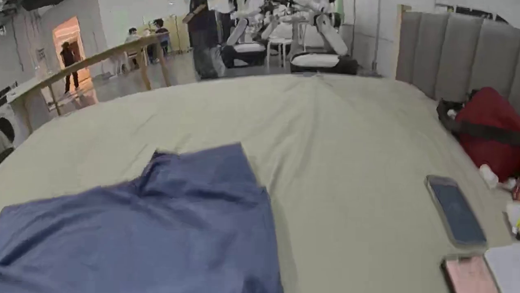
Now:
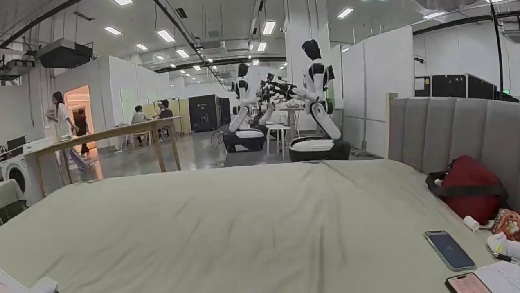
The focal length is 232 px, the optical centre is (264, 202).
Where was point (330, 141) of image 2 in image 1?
[335, 57]
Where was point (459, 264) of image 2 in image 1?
[465, 236]
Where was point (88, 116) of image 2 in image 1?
[80, 47]
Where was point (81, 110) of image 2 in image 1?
[70, 43]
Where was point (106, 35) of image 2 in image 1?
out of view
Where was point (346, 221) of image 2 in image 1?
[322, 147]
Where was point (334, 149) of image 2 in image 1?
[338, 66]
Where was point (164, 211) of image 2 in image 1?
[117, 138]
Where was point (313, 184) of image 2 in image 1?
[295, 98]
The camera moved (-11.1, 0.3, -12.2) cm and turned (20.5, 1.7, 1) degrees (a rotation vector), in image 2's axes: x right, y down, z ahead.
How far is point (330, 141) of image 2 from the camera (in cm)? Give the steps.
Match in image 1: (335, 57)
Lens distortion: too large to triangulate
Estimated depth ~ 254.4 cm
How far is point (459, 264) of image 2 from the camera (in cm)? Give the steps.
Match in image 1: (465, 236)
Lens distortion: too large to triangulate
Estimated depth ~ 34.9 cm
